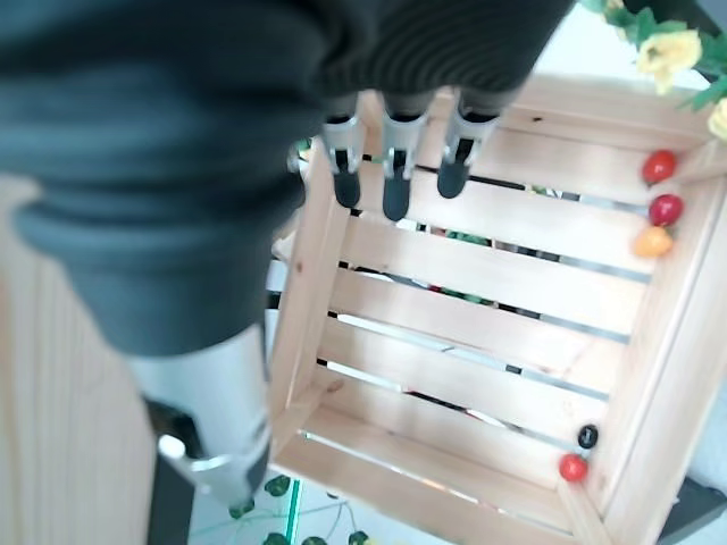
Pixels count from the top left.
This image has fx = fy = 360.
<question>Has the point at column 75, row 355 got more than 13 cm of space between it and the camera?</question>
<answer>No.</answer>
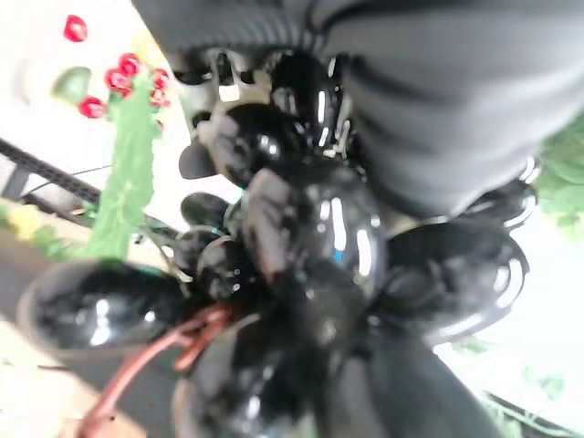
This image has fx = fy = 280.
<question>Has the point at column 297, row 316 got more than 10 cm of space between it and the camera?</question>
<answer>No.</answer>
